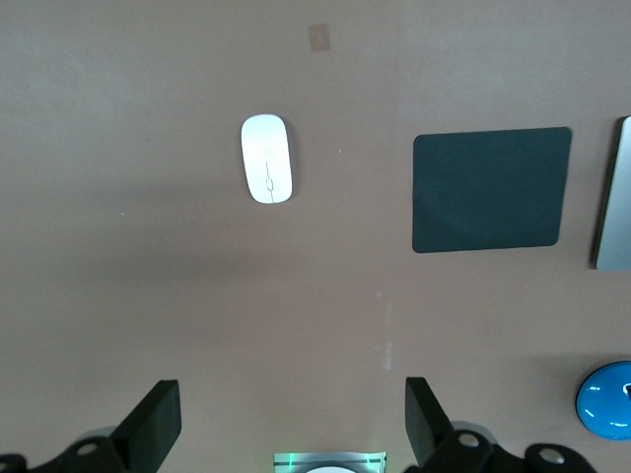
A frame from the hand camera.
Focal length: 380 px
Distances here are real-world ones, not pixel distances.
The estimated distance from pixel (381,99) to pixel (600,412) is 24 inches.
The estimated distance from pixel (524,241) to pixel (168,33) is 21 inches.
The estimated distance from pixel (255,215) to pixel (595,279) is 20 inches.
